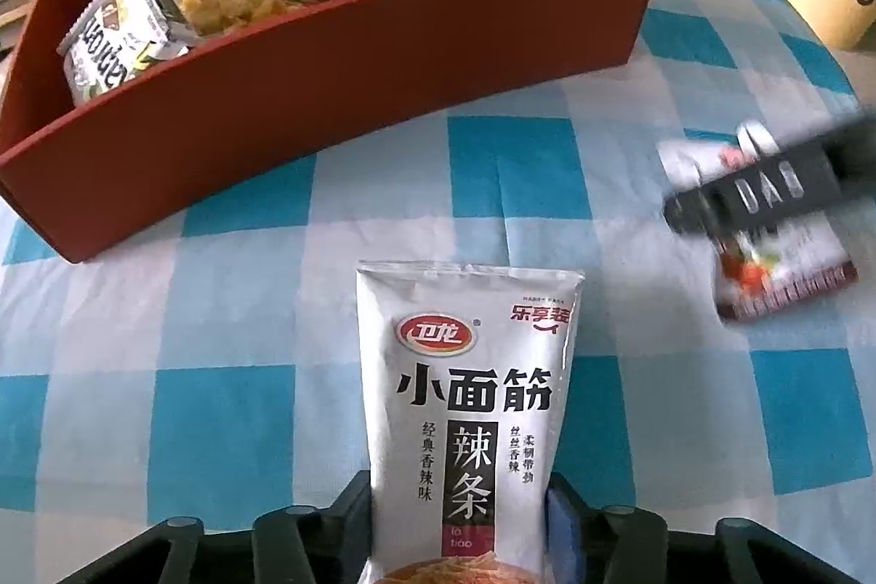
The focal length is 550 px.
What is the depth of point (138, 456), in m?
0.162
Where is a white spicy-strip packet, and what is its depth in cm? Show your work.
Position in the image: (466, 351)
Endpoints: (369, 457), (551, 465)
Size in pixels = √((551 − 369)² + (465 − 457)²) = 182 px
Real size ≈ 4.8 cm
Depth = focal length × real size / size in pixels = 550 × 4.8 / 182 = 14.5 cm
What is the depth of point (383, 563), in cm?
13.2
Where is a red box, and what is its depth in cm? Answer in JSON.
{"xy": [276, 92], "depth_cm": 16.8}
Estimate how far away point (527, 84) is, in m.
0.223
